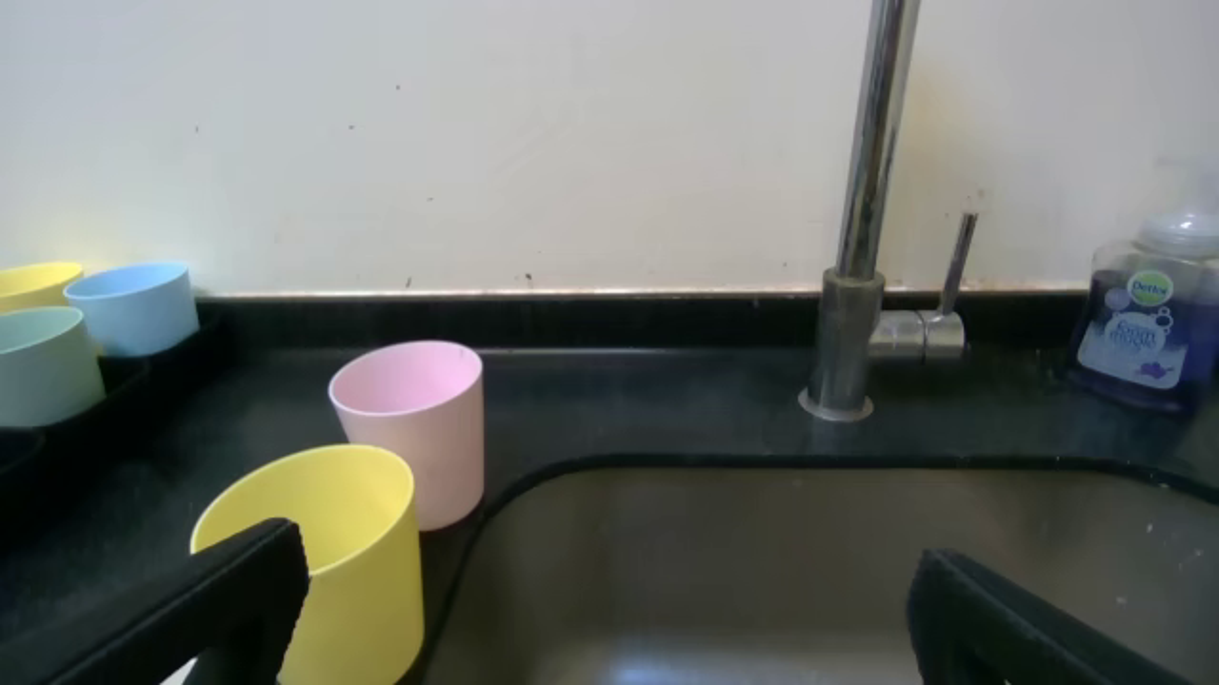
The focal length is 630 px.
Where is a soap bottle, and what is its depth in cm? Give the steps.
Pixel: (1147, 314)
Edges: (1145, 227), (1145, 406)
Span in pixels = 406 - 227 = 179 px
Actual span ≈ 12.5 cm
Distance = focal length * actual span / span in pixels = 630 * 12.5 / 179 = 44.0 cm
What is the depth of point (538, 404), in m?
0.447
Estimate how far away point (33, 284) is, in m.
0.498
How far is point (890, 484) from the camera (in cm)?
37.5
